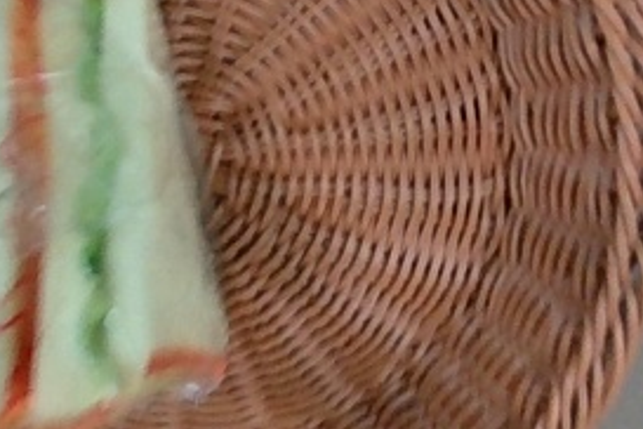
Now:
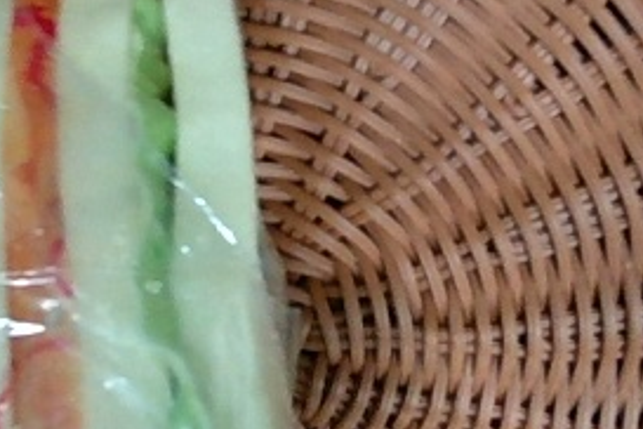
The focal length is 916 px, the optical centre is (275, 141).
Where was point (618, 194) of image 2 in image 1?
[399, 33]
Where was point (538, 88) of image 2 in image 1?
out of view
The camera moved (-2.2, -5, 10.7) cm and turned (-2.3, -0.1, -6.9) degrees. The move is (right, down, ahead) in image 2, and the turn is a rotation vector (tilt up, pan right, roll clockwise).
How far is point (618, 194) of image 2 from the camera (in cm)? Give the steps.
Same point in image 1: (399, 33)
Lens distortion: small
With the camera's turn undone = (399, 33) rotated by (2.3, 0.1, 6.9) degrees = (416, 11)
Parallax in x = 416 - 618 = -202 px
Pixels from centre = 416 - 275 = 141 px
Depth = (focal length · move right - pixels from centre · move ahead) / parallax = (916 · (-2.2) - 141 · 10.7) / (-202) = (-2015.2 - 1508.7) / (-202) = -3523.9 / (-202) = 17.4 cm
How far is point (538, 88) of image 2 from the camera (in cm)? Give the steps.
Same point in image 1: out of view, so can't triangulate
Estimated depth ≈ 17.5 cm
